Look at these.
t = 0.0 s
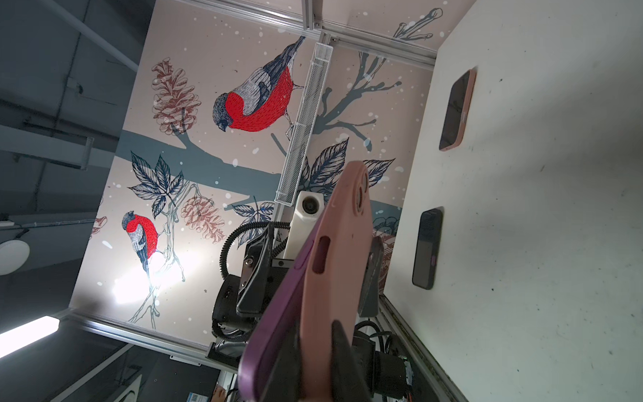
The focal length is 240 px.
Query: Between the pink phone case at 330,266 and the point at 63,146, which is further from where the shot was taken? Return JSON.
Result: {"estimate": "point at 63,146"}
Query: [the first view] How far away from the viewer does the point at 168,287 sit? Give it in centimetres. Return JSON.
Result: {"estimate_cm": 77.6}
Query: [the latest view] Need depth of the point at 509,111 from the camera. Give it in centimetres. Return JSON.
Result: {"estimate_cm": 37.1}
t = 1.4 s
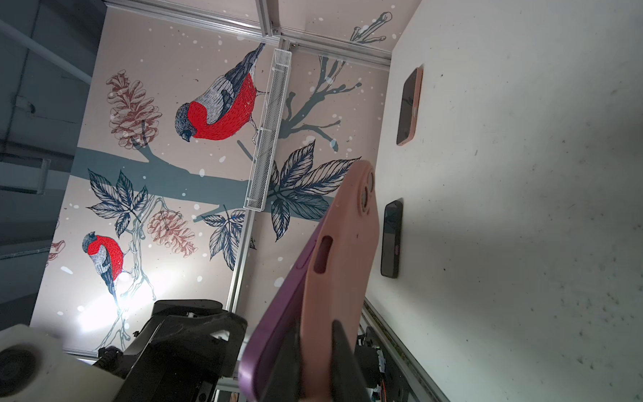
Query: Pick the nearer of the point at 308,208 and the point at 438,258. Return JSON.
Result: {"estimate": "point at 438,258"}
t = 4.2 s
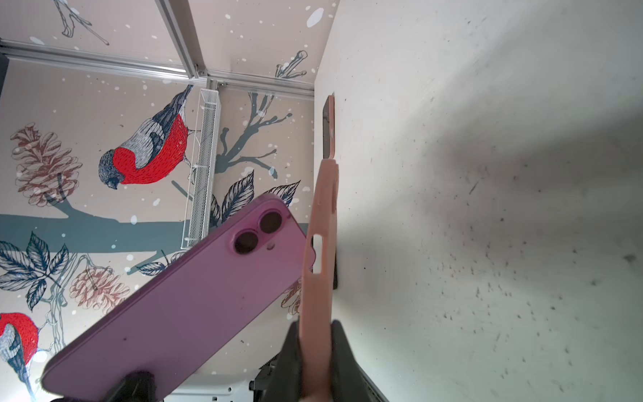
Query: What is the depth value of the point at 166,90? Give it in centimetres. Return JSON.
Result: {"estimate_cm": 79.7}
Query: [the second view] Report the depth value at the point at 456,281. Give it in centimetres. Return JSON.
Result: {"estimate_cm": 31.9}
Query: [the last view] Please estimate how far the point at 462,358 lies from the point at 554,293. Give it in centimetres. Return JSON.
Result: {"estimate_cm": 8.9}
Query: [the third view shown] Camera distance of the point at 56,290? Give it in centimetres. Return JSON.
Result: {"estimate_cm": 65.5}
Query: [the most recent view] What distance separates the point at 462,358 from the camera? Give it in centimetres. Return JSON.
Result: {"estimate_cm": 19.2}
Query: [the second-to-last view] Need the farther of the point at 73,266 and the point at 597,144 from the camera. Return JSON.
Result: {"estimate": "point at 73,266"}
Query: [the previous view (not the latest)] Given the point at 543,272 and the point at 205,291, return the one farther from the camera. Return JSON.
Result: {"estimate": "point at 205,291"}
